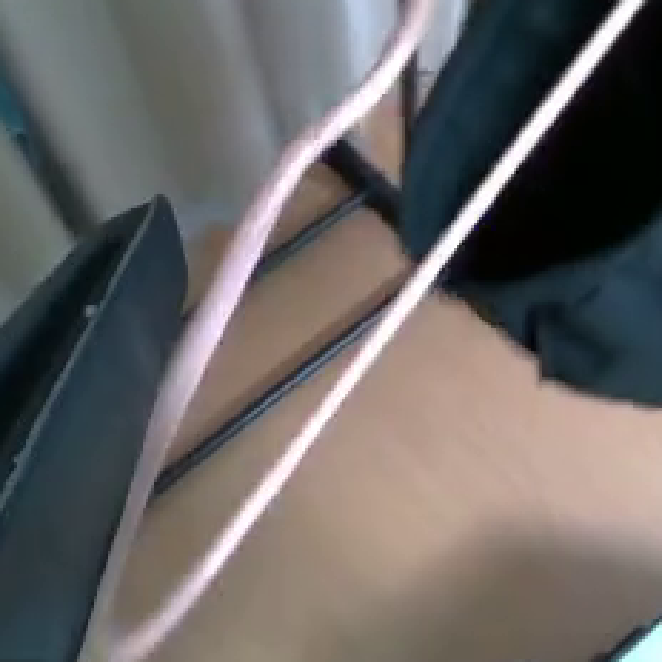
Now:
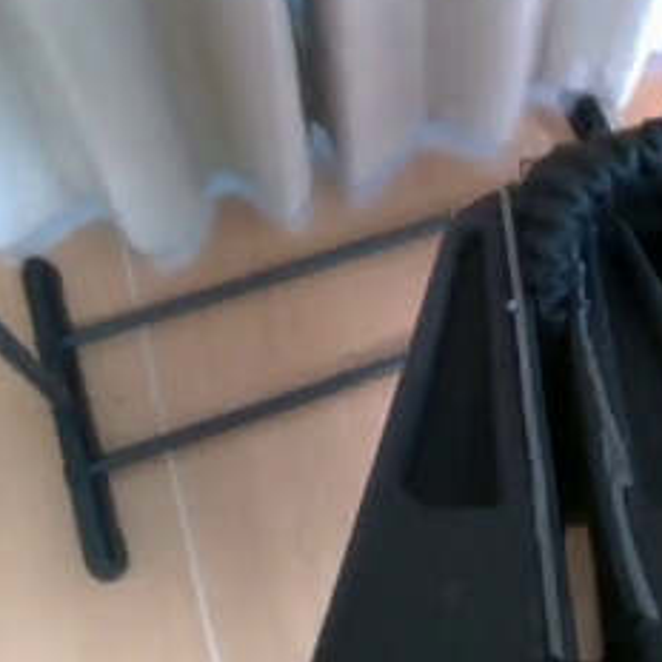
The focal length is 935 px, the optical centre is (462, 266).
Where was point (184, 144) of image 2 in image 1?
out of view
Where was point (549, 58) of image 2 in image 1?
[285, 112]
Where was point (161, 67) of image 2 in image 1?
out of view
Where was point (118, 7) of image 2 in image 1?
out of view
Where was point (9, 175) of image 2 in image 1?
out of view
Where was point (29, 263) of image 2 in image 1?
out of view
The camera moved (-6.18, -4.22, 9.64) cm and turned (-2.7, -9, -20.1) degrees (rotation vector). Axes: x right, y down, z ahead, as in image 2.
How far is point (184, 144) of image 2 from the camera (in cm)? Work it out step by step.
In image 1: out of view, so can't triangulate
Depth ≈ 110.6 cm
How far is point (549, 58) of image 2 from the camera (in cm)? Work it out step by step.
In image 1: (285, 112)
Lens distortion: small
With the camera's turn undone = (285, 112) rotated by (2.7, 9, 20.1) degrees = (501, 43)
Parallax in x = 501 - 549 = -48 px
Pixels from centre = 501 - 462 = 39 px
Depth = (focal length * move right - pixels from centre * move ahead) / parallax = (935 * (-6.18) - 39 * 9.64) / (-48) = (-5778.3 - 375.96) / (-48) = -6154.26 / (-48) = 128.2 cm
